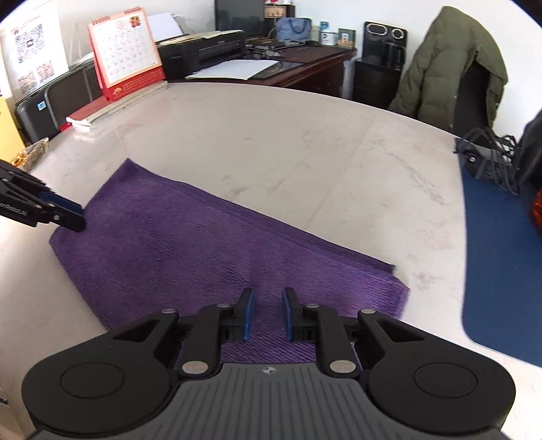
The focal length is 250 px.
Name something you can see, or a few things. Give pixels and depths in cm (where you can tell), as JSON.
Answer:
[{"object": "towel", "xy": [203, 243], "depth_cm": 20.6}, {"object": "blue mat", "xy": [501, 270]}, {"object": "green jacket", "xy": [450, 68], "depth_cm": 49.0}, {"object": "red desk calendar", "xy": [125, 57], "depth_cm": 45.3}]

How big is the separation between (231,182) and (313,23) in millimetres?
1941

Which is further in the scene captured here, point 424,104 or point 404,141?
point 424,104

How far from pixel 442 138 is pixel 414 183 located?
0.191m

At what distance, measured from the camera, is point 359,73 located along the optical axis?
4.279 feet

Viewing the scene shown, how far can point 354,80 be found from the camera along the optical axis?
4.470ft

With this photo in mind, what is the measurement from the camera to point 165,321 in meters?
0.078

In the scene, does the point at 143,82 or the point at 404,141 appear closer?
the point at 404,141

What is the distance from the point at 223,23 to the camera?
1.032 metres

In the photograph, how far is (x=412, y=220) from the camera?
0.728 ft

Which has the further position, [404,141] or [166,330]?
[404,141]

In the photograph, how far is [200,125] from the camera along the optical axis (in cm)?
38.3

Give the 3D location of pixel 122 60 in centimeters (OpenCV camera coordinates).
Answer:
(-37.9, -44.7, 45.3)

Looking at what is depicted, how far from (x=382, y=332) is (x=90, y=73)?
34.34 inches

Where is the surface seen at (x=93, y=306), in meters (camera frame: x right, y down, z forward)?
(-0.147, 0.061, 0.167)

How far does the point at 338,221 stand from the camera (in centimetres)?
22.5

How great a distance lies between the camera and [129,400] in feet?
0.125

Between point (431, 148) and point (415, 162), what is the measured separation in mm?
71
